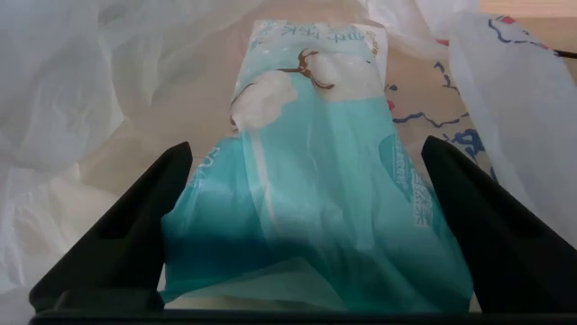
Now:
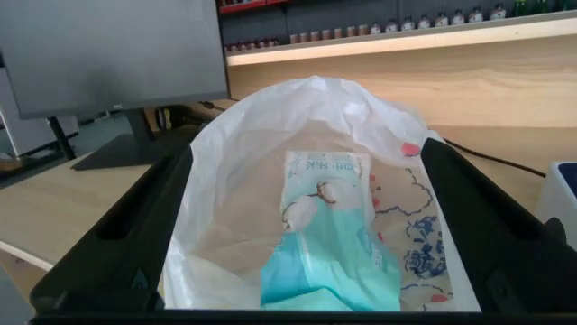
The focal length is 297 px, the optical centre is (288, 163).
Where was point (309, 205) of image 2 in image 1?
[281, 86]
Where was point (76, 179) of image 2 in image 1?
out of view
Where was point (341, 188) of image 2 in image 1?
[343, 64]
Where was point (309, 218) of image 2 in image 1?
[278, 111]
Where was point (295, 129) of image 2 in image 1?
out of view
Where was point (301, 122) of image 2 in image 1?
out of view
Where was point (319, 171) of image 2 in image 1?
[305, 39]
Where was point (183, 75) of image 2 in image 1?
out of view
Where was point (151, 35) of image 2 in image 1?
out of view
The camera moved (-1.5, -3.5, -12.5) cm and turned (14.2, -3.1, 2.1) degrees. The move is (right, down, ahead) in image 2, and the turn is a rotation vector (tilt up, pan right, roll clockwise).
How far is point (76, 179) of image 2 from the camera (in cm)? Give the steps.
In image 1: out of view, so can't triangulate
Depth: about 60.4 cm
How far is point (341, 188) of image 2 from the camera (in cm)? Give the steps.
In image 1: (343, 64)
Lens distortion: small
Corrected for the turn = (343, 64) rotated by (-14.2, 3.1, -2.1) degrees = (354, 138)
Shift in y = 138 - 188 = -50 px
Pixels from centre = 138 - 163 = -25 px
Depth = (focal length * move down - pixels from centre * move ahead) / shift = (297 * (-3.5) - (-25) * (-12.5)) / (-50) = (-1039.5 - 312.5) / (-50) = -1352 / (-50) = 27.0 cm
